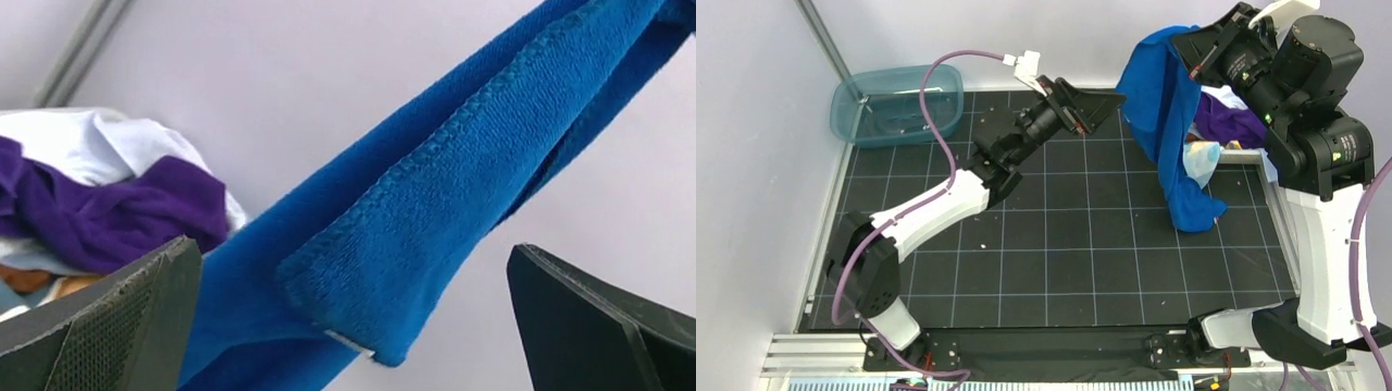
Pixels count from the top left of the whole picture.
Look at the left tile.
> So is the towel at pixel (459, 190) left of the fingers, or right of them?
Right.
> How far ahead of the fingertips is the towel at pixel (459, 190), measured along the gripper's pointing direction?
Approximately 17 millimeters.
